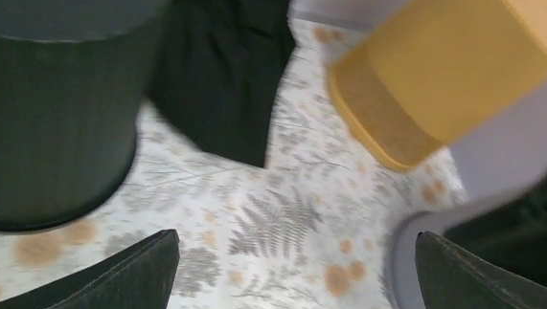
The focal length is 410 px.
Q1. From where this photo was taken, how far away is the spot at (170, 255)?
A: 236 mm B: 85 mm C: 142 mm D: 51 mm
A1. C: 142 mm

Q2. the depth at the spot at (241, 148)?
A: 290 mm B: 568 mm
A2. B: 568 mm

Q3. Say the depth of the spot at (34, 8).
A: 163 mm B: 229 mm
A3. B: 229 mm

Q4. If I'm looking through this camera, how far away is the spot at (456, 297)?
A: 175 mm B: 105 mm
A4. B: 105 mm

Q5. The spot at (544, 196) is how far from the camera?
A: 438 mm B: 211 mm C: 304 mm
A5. C: 304 mm

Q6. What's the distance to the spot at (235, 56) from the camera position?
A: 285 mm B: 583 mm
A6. B: 583 mm

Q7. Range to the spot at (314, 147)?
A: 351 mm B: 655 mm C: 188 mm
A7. B: 655 mm

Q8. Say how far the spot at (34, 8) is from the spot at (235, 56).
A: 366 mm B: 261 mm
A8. A: 366 mm

